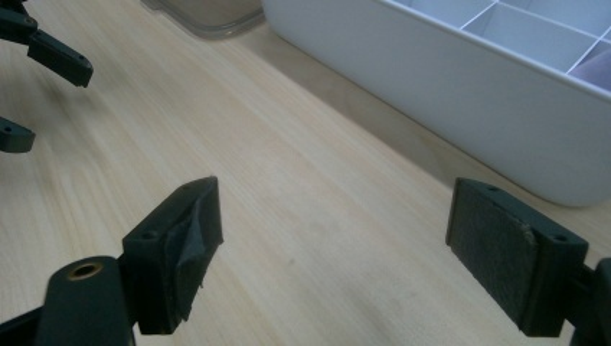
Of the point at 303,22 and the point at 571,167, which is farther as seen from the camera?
the point at 303,22

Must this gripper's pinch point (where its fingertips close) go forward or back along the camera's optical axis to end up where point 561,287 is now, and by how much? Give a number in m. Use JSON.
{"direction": "back", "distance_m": 0.048}

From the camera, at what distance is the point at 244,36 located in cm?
29.4

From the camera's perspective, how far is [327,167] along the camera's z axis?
8.16 inches

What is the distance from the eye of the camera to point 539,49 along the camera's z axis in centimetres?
19.8

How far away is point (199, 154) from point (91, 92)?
0.13 m

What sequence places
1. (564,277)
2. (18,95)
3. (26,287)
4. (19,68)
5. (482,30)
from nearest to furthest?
(564,277)
(26,287)
(482,30)
(18,95)
(19,68)

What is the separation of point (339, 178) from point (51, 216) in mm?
188

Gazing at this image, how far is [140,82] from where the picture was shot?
268mm

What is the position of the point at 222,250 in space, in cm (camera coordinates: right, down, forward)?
(-4.8, 4.5, 18.1)

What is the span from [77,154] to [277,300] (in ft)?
0.60

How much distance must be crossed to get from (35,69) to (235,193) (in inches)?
9.67

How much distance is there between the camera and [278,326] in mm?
157

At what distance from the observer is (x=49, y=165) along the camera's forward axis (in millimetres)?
224

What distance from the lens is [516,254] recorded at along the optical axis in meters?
0.07

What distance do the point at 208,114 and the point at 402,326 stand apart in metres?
0.19

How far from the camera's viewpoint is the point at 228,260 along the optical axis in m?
0.18

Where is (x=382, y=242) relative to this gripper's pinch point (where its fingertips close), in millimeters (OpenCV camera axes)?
(35, 33, 65)

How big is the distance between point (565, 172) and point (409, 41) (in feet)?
0.34

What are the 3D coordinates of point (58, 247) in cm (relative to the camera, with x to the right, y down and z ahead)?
(-15.0, 4.5, 18.9)

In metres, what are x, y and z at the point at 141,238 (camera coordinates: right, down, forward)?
(-0.033, 0.013, 0.063)

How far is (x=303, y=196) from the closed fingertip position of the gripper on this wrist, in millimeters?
85

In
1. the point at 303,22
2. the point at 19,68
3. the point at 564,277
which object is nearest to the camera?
the point at 564,277

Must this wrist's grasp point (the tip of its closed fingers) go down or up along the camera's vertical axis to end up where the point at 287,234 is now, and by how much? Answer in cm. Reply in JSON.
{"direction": "down", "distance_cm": 2.9}

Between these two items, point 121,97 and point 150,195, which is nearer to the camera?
point 150,195

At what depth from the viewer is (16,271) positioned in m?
0.18

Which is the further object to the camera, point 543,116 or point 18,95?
point 18,95
